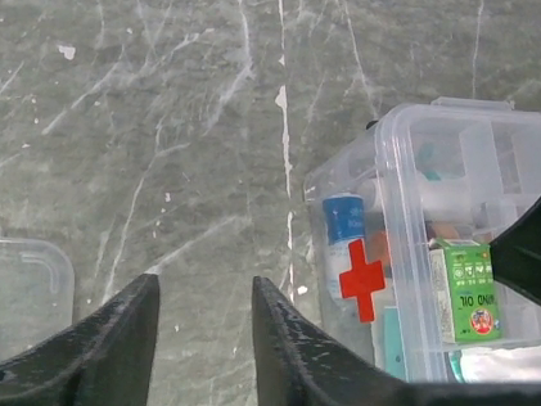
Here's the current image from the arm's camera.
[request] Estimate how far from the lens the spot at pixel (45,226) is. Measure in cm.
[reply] 33.9 cm, roughly.
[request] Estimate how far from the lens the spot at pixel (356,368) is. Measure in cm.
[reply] 8.2 cm, roughly.
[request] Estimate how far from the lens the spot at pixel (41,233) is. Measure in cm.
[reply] 33.7 cm, roughly.
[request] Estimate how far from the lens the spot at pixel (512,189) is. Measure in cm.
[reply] 36.6 cm, roughly.
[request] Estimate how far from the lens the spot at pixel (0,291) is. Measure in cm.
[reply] 31.8 cm, roughly.
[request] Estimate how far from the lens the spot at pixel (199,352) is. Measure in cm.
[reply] 36.0 cm, roughly.
